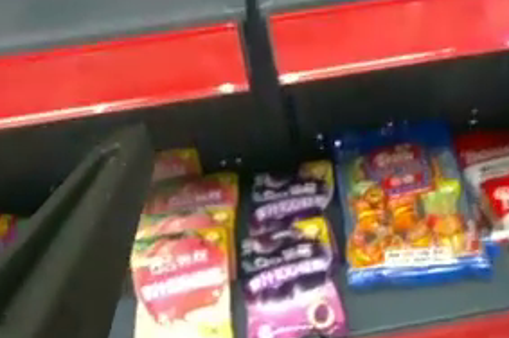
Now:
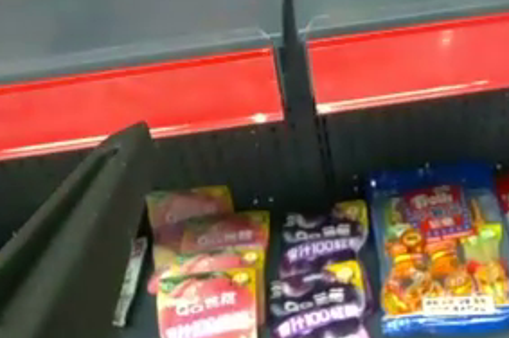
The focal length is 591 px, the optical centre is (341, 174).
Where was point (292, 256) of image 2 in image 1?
[261, 214]
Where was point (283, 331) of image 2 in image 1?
[254, 286]
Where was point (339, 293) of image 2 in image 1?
[306, 249]
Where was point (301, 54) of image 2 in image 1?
[263, 28]
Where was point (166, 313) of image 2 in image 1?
[141, 272]
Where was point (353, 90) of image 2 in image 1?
[316, 61]
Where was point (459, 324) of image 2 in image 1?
[419, 274]
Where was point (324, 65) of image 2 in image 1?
[287, 38]
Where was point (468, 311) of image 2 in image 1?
[428, 262]
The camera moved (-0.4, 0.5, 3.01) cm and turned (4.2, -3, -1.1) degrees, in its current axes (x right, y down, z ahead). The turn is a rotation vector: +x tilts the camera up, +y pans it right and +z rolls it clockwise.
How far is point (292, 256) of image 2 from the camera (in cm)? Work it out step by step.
Match in image 1: (261, 214)
Lens distortion: small
With the camera's turn undone = (261, 214) rotated by (-4.2, 3, 1.1) degrees = (291, 256)
Parallax in x = 291 - 292 = -1 px, too small to triangulate
Depth by eye ≈ 71.4 cm
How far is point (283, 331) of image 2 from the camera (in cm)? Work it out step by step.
Match in image 1: (254, 286)
Lens distortion: small
With the camera's turn undone = (254, 286) rotated by (-4.2, 3, 1.1) degrees = (282, 329)
Parallax in y = 329 - 331 = -2 px, too small to triangulate
Depth by eye ≈ 63.9 cm
